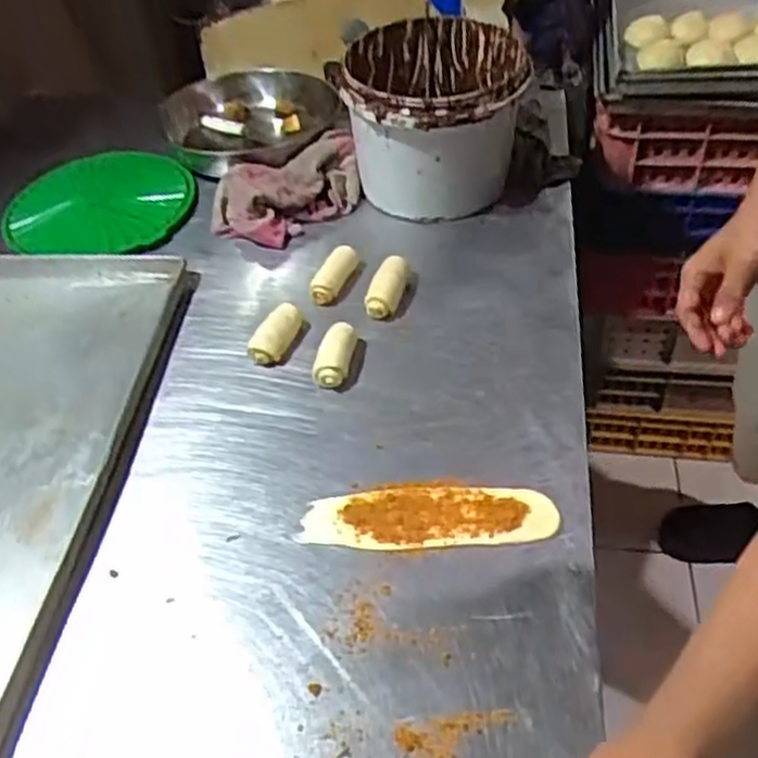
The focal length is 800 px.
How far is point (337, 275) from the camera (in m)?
0.918
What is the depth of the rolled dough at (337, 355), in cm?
84.3
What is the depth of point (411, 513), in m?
0.697
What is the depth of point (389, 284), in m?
0.885
